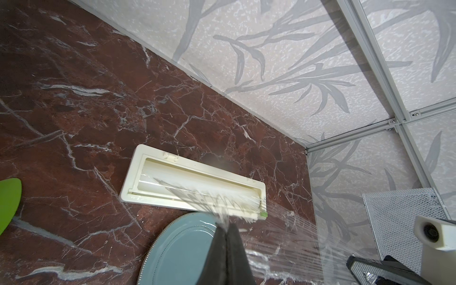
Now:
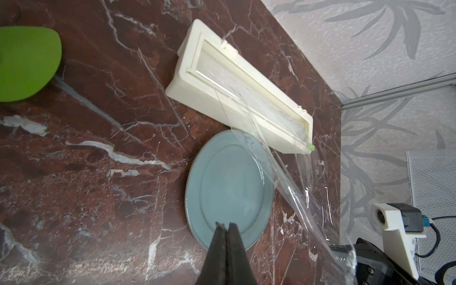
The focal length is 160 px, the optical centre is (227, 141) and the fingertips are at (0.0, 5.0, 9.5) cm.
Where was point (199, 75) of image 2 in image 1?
[140, 192]
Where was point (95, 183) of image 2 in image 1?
out of view
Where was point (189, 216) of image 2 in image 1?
out of view
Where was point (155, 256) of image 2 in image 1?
out of view
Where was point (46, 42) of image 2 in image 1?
[8, 192]
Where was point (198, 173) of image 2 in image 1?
[150, 270]
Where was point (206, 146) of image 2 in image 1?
[159, 238]
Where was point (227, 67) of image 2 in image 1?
[171, 169]
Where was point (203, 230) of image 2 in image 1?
out of view
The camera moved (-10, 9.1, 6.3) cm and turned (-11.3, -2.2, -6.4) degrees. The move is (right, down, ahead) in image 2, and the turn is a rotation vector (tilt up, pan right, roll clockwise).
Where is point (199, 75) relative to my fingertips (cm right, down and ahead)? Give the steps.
In image 1: (140, 192)
Lens distortion: small, but non-square pixels can throw off triangulation
Depth ≈ 21.6 cm
Right of the camera ≈ -3.8 cm
Down from the camera ≈ -8.3 cm
Offset = (right, down, depth) - fingertips = (-3.8, -8.3, 21.6) - (0.0, 5.0, 9.5) = (-3.8, -13.3, 12.1) cm
If I closed now, would that point be between the fingertips? no
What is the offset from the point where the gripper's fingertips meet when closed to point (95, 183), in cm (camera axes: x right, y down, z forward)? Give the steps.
In image 1: out of view, so can't triangulate
Depth ≈ 20.0 cm
Right of the camera ≈ -16.6 cm
Down from the camera ≈ 4.9 cm
Offset = (right, down, depth) - fingertips = (-16.6, 4.9, 20.0) - (0.0, 5.0, 9.5) = (-16.6, -0.1, 10.5) cm
If I closed now, would that point be between the fingertips? no
